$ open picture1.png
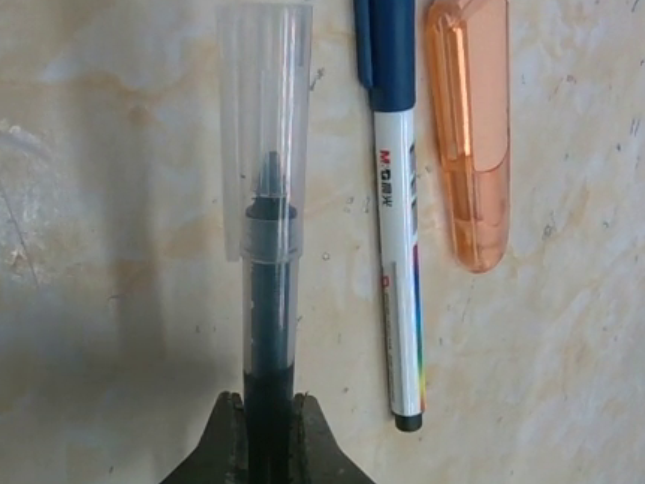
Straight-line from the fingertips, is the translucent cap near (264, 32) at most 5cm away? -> no
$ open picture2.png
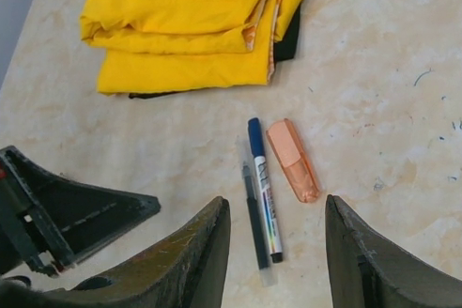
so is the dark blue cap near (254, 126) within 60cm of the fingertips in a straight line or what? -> yes
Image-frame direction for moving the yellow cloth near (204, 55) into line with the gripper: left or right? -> right
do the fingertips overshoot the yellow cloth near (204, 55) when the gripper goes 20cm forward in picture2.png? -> no
